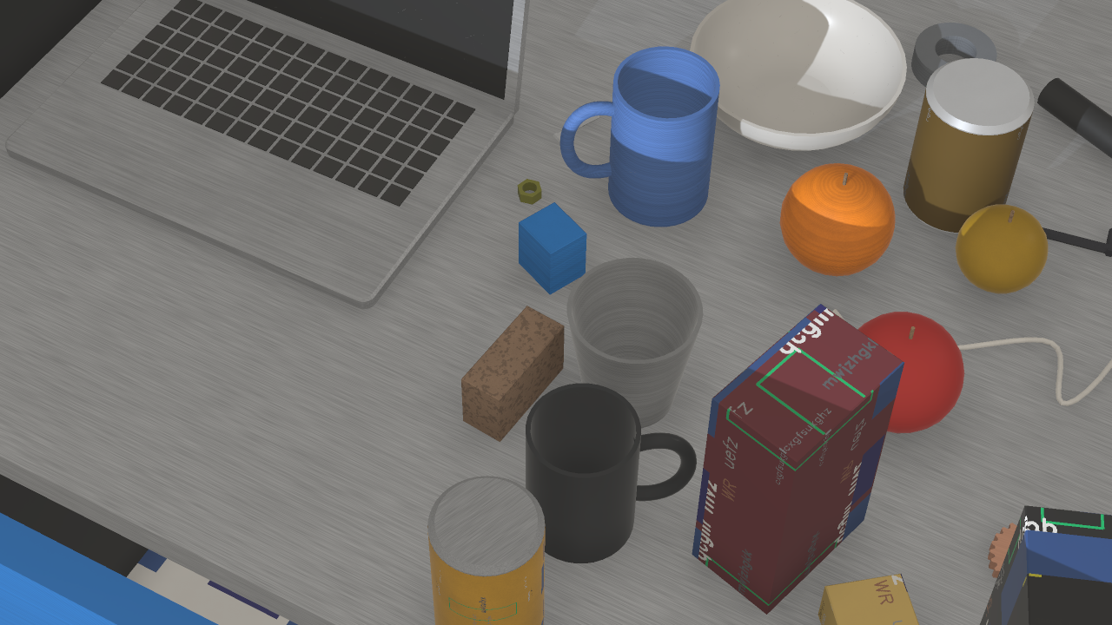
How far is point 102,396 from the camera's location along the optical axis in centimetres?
125.6

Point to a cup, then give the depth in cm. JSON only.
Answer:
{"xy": [635, 329], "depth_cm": 125.9}

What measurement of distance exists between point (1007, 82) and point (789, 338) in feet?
1.080

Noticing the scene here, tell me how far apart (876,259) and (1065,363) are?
146 mm

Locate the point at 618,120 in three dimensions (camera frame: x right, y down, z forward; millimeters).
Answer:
(43, -133, 1297)

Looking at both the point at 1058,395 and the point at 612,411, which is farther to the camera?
the point at 1058,395

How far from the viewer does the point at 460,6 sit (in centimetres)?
137.3

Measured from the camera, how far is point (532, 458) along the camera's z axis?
111.9 cm

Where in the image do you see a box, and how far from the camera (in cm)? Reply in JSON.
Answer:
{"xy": [512, 373], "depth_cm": 121.1}

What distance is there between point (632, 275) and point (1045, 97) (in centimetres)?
39.6

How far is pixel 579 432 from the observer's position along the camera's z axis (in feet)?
3.879

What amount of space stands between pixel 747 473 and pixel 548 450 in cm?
16.0

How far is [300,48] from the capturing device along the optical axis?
4.758 ft

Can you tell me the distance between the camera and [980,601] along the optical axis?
3.821 ft

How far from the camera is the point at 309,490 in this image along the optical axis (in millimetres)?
1211

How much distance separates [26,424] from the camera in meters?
1.241

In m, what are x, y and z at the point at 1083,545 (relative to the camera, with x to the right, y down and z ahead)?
(0.270, 0.120, 0.963)

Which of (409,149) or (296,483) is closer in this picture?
(296,483)

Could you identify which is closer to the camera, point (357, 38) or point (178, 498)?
point (178, 498)
